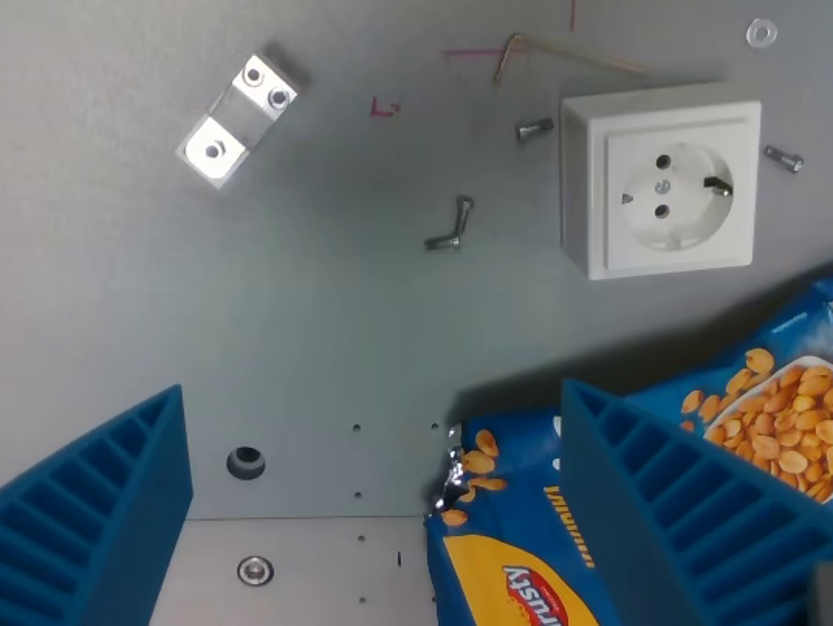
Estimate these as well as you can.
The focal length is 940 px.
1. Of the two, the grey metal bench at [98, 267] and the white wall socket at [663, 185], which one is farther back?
The grey metal bench, I'd say.
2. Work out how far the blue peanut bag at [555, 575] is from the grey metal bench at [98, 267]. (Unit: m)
Best guess: 0.253 metres.
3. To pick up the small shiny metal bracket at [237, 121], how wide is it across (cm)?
About 2.3 centimetres across.
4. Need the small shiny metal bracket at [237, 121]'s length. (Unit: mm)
54 millimetres or so.
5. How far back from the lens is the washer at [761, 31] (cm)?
That's 38.6 centimetres.
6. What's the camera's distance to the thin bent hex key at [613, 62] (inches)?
The camera is 15.3 inches from the thin bent hex key at [613, 62].
